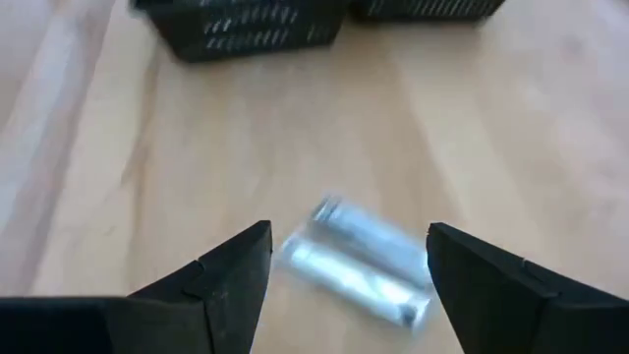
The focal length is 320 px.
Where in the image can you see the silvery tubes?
[353, 264]

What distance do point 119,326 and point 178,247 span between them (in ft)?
0.49

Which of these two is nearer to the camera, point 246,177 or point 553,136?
point 246,177

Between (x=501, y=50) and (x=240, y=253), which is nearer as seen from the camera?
(x=240, y=253)

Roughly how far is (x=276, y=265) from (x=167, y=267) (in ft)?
0.19

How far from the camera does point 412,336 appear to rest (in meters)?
0.16

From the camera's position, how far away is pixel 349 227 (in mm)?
179

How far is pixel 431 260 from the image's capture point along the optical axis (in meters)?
0.10

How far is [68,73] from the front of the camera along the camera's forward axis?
0.24 m

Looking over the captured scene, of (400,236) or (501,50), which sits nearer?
(400,236)

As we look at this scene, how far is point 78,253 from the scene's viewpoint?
0.17 metres

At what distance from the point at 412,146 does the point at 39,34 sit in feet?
1.02

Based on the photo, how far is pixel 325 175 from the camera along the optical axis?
204 millimetres

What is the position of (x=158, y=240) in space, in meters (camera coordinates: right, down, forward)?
(-0.088, 0.035, 0.175)

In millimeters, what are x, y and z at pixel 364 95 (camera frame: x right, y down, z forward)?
(37, -63, 244)

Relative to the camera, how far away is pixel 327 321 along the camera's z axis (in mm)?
159

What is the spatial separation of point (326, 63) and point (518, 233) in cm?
18.5

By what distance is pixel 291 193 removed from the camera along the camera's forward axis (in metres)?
0.20
